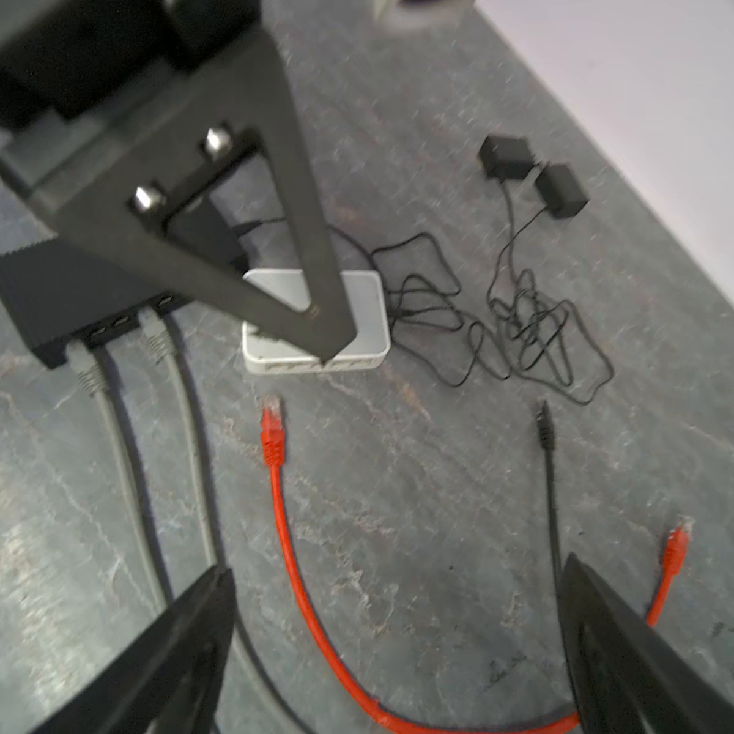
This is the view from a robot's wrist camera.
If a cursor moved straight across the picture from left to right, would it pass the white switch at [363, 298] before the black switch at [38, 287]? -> no
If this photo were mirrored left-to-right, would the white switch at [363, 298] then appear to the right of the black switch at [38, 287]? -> no
